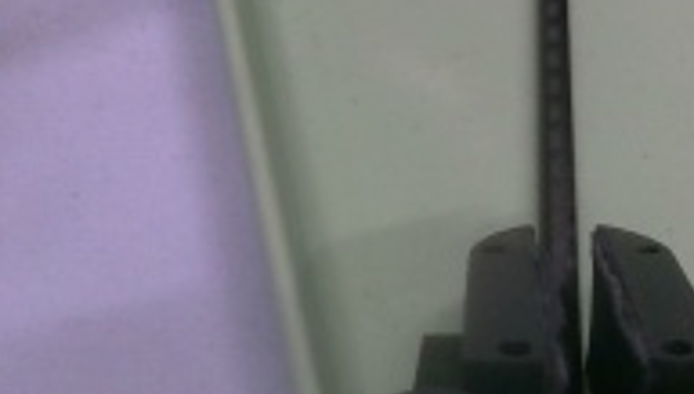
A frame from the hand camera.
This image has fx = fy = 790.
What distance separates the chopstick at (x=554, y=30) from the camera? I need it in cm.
~13.1 centimetres
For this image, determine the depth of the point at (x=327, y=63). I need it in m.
~0.126 metres
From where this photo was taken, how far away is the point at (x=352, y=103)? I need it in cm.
~12.4 centimetres
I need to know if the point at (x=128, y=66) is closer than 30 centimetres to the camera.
Yes
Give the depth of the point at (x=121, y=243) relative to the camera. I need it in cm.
~11.5 centimetres
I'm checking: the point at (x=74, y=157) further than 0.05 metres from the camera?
Yes
